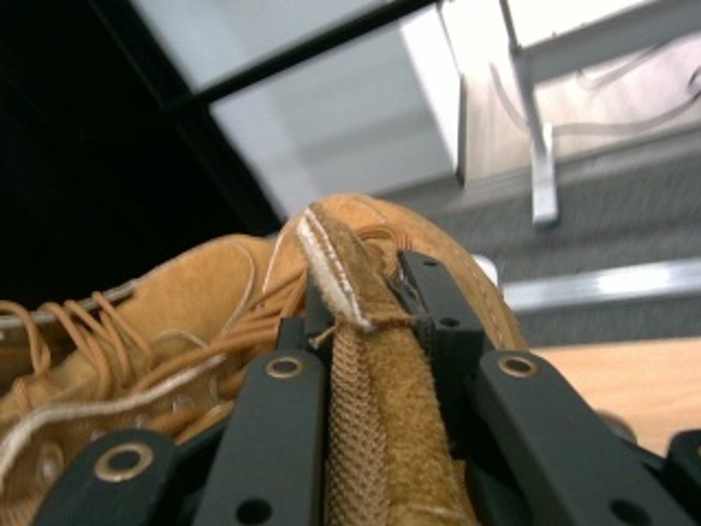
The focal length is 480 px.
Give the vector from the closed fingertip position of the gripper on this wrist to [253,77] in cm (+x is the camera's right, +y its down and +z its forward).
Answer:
(-20.8, -39.3, 87.1)

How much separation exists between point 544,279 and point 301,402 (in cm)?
132.8

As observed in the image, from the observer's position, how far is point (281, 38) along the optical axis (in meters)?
1.416

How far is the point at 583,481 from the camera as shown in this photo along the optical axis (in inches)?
2.08

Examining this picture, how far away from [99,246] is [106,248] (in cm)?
1.9

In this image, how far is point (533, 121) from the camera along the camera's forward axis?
1.550 m

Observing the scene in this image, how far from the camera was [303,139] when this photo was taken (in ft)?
5.595

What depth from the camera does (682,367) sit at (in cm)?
36.6

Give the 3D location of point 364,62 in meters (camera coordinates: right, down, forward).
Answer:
(0.043, -0.620, 1.472)

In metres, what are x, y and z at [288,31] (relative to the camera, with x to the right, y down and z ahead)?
(-0.186, -0.686, 1.401)

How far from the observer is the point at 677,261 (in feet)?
3.794

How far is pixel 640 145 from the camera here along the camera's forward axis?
148.3 cm

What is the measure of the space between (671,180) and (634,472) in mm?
1557

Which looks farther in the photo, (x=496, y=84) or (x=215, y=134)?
(x=496, y=84)

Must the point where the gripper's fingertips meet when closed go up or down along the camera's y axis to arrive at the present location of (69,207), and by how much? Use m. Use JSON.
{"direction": "up", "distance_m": 0.155}

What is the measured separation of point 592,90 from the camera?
178.5 cm

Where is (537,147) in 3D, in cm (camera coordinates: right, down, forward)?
(62.3, -38.4, 161.0)

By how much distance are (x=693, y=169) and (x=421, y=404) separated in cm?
158.1

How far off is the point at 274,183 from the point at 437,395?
6.033 ft

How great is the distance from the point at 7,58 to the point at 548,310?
144.6 cm

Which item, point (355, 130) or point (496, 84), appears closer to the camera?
point (355, 130)

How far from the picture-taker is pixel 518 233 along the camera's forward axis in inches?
57.01

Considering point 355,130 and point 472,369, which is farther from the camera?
point 355,130

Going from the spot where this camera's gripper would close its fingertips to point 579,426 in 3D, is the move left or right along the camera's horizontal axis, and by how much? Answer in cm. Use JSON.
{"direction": "right", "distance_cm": 2.4}

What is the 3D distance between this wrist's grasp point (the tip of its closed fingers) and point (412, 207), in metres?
1.687

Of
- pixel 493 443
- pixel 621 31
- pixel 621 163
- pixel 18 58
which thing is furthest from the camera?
pixel 621 163

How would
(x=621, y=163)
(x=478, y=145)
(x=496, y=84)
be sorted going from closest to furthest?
(x=621, y=163), (x=478, y=145), (x=496, y=84)
